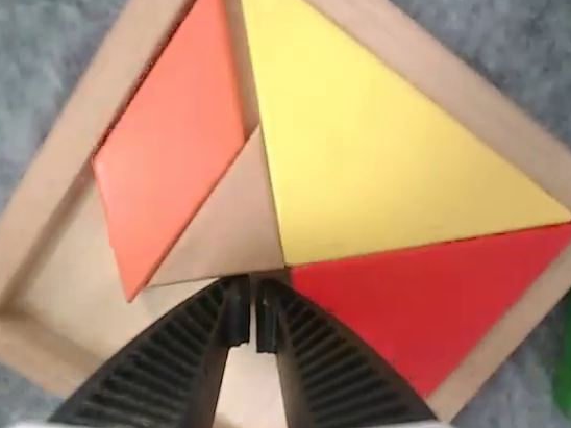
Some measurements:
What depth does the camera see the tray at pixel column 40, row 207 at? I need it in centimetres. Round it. about 11 cm
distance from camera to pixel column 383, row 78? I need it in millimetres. about 102 mm
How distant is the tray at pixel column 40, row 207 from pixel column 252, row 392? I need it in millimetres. about 71 mm
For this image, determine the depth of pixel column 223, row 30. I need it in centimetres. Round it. about 10 cm
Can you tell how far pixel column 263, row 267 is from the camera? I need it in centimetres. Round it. about 11 cm
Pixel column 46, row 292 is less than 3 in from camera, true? no
